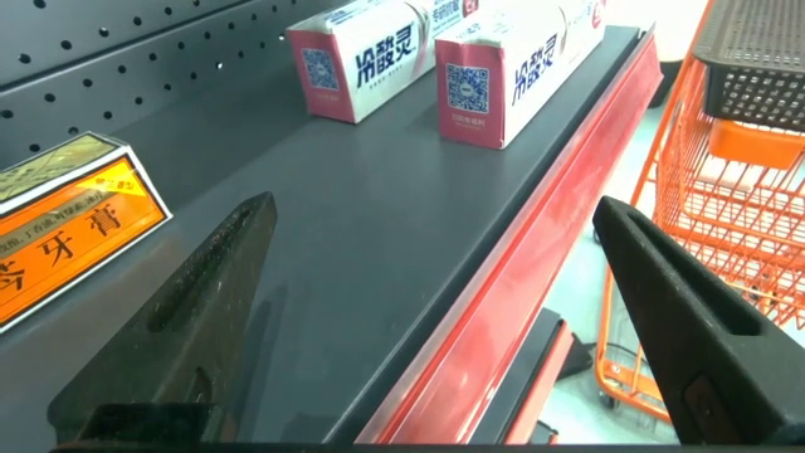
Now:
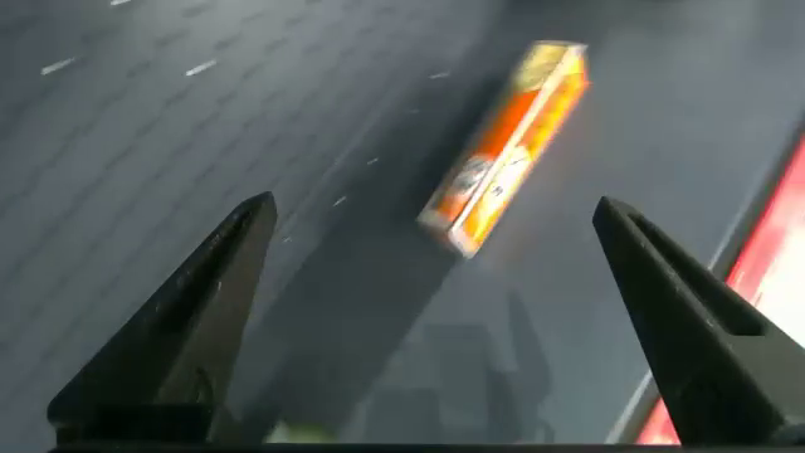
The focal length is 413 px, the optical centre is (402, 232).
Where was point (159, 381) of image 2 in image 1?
on the gripper
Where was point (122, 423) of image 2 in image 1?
on the gripper
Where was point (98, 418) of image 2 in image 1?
on the gripper
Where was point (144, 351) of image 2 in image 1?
on the gripper
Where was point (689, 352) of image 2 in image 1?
on the gripper
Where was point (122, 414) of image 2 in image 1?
on the gripper
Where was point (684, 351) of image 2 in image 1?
on the gripper
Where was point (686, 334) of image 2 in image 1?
on the gripper
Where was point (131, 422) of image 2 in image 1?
on the gripper
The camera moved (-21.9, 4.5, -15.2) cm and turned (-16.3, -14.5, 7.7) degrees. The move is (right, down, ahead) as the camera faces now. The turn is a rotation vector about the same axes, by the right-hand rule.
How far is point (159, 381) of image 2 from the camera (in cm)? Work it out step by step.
Match in image 1: it moves with the camera, so can't triangulate
Estimated depth ~ 6.7 cm
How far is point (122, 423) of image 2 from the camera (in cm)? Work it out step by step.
Match in image 1: it moves with the camera, so can't triangulate
Estimated depth ~ 6.3 cm
